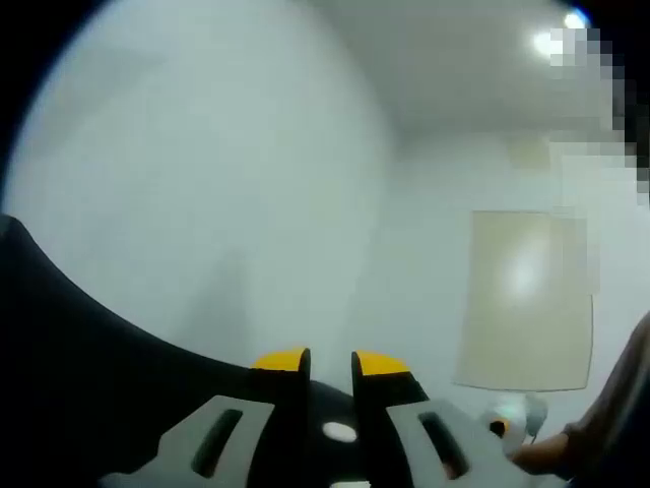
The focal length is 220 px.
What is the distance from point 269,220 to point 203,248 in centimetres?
22.2

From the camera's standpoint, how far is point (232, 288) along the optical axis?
1.751 feet

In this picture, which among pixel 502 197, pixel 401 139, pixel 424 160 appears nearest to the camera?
pixel 502 197

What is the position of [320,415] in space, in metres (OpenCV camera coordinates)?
(-0.025, 0.376, 0.384)

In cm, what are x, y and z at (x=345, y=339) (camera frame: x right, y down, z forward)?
(6.0, 37.3, 85.1)

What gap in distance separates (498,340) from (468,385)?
0.611 ft

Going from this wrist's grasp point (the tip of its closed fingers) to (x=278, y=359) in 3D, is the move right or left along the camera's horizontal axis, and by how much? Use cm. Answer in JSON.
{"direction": "left", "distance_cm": 2.3}

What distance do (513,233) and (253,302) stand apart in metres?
1.020

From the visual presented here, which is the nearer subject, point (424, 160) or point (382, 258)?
point (382, 258)

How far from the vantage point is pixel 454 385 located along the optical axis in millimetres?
530

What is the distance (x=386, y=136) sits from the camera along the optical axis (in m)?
1.215

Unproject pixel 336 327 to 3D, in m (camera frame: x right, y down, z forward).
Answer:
(0.021, 0.325, 0.862)

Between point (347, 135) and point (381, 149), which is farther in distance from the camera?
point (381, 149)

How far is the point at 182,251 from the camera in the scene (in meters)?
0.429

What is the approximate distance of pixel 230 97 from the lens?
0.479 metres

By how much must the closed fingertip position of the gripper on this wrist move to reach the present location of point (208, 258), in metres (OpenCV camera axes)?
(-0.311, -0.029, 0.360)

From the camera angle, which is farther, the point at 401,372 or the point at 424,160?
the point at 424,160

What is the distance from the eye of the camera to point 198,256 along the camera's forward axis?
0.462m

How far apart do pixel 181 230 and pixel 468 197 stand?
1136 millimetres

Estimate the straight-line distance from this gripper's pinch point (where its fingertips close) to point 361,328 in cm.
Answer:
78.0

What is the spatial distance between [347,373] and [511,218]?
96.8 centimetres

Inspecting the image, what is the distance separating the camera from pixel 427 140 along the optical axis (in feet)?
4.048

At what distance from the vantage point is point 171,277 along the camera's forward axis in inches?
15.94

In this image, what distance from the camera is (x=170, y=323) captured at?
1.283 ft

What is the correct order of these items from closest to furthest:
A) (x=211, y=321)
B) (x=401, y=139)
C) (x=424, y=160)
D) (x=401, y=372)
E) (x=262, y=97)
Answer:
(x=401, y=372) → (x=211, y=321) → (x=262, y=97) → (x=424, y=160) → (x=401, y=139)

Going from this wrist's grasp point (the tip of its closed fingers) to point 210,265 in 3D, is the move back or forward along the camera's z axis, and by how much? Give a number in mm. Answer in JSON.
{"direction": "forward", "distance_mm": 363}

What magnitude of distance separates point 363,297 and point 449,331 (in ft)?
1.317
